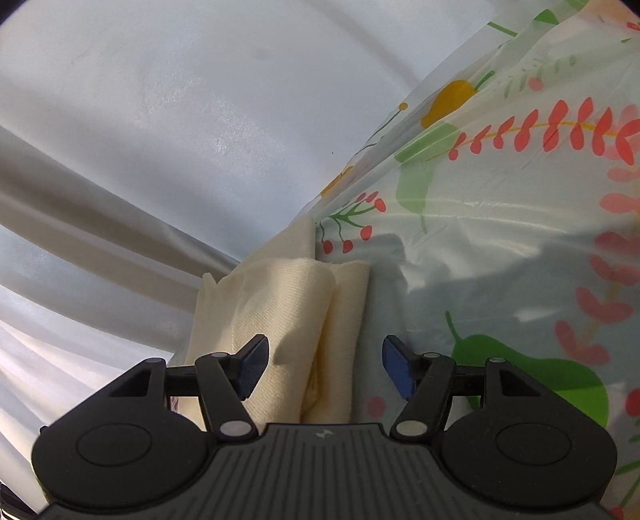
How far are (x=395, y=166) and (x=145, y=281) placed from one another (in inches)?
15.85

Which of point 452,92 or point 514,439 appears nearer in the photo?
point 514,439

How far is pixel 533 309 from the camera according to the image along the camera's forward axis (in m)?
0.102

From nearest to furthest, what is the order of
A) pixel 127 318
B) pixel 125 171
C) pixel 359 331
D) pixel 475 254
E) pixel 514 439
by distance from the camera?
pixel 514 439, pixel 475 254, pixel 359 331, pixel 125 171, pixel 127 318

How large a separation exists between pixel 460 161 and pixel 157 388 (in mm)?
182

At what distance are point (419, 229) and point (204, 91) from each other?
25.0cm

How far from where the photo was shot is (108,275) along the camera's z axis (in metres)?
0.378

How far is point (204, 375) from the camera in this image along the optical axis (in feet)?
0.261

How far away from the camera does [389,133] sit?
27.4 cm

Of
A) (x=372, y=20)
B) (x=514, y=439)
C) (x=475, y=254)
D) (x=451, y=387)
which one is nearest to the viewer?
(x=514, y=439)

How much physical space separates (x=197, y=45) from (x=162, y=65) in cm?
4.3

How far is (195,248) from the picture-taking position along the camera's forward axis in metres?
0.398

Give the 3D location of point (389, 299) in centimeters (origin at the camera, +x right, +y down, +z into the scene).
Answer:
(3.9, 1.7, 17.2)

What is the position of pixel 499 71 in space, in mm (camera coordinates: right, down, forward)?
(137, -155, 164)

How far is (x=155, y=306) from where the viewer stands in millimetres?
457

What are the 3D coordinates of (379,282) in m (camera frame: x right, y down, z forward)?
(0.035, 0.008, 0.185)

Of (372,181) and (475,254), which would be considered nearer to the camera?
(475,254)

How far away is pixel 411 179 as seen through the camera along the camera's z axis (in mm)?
187

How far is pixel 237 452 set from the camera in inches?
1.92

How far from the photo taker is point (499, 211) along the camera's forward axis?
0.128 m

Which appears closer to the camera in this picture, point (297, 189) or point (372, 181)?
point (372, 181)

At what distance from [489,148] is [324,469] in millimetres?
170

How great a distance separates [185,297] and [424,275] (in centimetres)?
41.2
